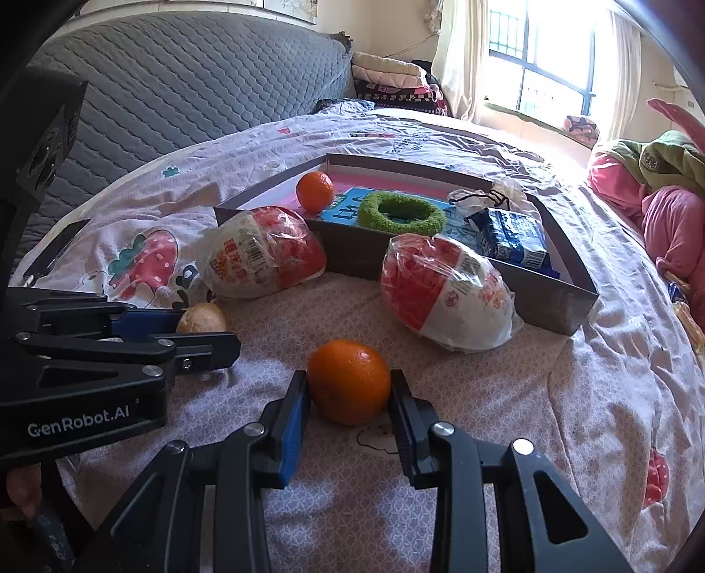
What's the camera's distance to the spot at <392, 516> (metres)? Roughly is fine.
0.08 m.
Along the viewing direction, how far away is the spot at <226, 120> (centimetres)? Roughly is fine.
68 cm.
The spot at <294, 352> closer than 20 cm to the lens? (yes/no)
Yes.
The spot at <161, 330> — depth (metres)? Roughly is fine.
0.12 m.
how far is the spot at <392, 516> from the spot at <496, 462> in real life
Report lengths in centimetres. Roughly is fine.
5 cm.
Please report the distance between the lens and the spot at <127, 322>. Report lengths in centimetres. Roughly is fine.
11 cm.
